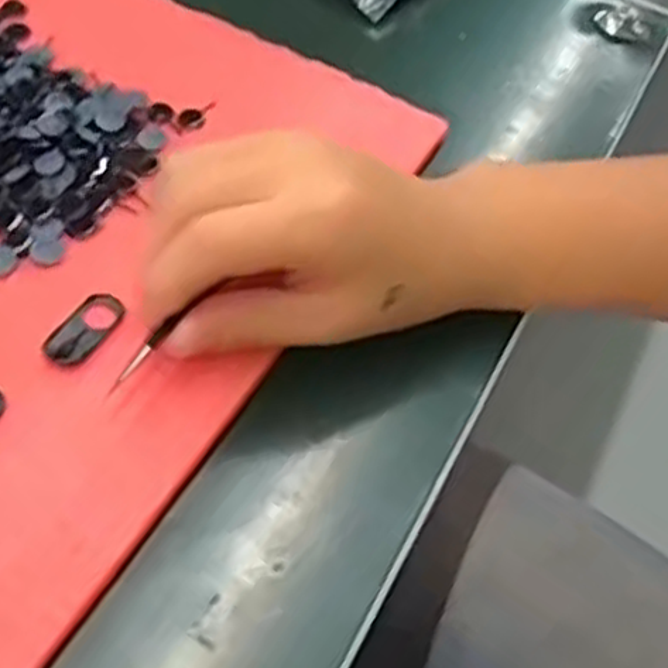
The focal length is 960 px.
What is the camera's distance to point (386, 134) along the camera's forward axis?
37.7 cm

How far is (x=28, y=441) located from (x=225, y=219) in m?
0.084

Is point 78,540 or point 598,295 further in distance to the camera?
point 598,295

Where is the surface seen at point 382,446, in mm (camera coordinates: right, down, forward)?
(15, 35, 302)

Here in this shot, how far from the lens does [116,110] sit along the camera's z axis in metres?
0.355

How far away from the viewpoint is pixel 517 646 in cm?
39.3

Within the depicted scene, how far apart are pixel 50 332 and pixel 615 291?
0.185 metres

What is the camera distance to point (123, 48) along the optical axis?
0.381 meters

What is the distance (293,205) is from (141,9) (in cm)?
18.8

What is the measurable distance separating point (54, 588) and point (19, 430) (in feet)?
0.164

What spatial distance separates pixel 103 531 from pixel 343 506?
73mm

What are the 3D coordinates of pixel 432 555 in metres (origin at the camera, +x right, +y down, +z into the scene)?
(0.040, 0.091, 0.395)

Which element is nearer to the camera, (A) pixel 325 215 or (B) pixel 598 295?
(A) pixel 325 215

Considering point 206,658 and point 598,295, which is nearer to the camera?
point 206,658

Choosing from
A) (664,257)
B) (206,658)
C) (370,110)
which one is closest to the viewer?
(206,658)

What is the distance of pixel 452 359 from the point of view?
0.323 meters

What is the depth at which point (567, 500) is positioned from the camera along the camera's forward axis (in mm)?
440

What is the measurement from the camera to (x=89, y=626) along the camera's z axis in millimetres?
243

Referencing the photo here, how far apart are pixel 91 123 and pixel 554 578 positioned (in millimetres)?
255

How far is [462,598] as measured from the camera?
1.277 feet

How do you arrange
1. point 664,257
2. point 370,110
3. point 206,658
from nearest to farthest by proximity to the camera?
point 206,658 < point 664,257 < point 370,110

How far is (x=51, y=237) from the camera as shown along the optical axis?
31.3cm

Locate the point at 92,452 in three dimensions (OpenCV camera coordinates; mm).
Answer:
(-68, 34, 265)
